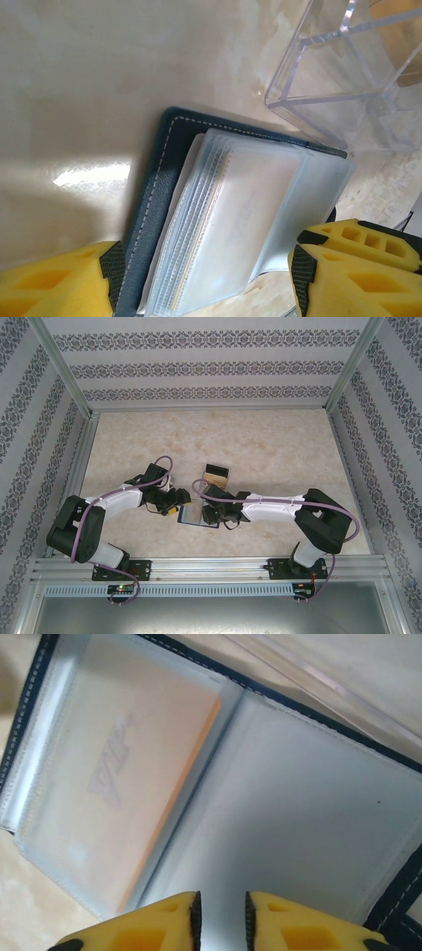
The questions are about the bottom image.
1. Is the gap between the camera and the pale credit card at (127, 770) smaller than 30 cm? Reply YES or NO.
YES
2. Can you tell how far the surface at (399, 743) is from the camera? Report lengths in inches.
approximately 3.5 in
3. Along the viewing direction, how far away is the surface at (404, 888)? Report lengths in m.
approximately 0.092 m
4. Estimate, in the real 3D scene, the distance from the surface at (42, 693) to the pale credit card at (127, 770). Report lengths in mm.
approximately 54 mm
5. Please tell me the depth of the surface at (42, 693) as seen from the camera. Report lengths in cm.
approximately 13.1 cm
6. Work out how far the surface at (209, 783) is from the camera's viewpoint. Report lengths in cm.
approximately 10.8 cm
